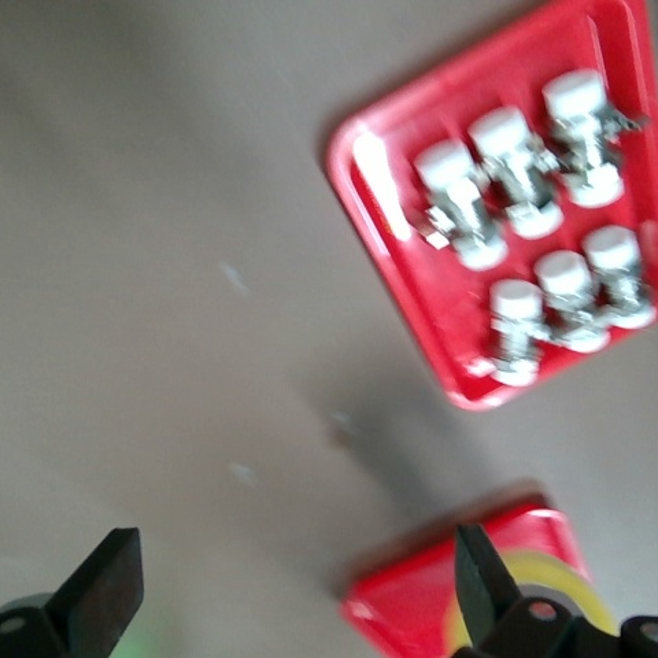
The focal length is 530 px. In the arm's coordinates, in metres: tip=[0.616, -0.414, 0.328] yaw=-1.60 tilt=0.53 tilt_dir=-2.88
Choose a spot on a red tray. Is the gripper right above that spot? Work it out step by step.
Red tray: pixel (602, 34)
Going straight down, the gripper lands at: (252, 186)
Error right in the image: about 0.284 m
Error up in the image: about 0.103 m
Image right, in the arm's axes = (cos(yaw), sin(yaw)) = (cos(-1.60), sin(-1.60)) = (-0.029, -1.000)
Image up, in the arm's axes = (-sin(yaw), cos(yaw)) = (1.000, -0.029)
Move = error right * image right + error up * image up = 0.284 * (-0.029, -1.000) + 0.103 * (1.000, -0.029) = (0.095, -0.287) m
Target = tip + move = (0.616, -0.414) + (0.095, -0.287) = (0.711, -0.701) m
Length of the move = sqrt(0.095^2 + (-0.287)^2) = 0.302 m
Lined up (within 0.02 m)? 0.302 >= 0.02, so no
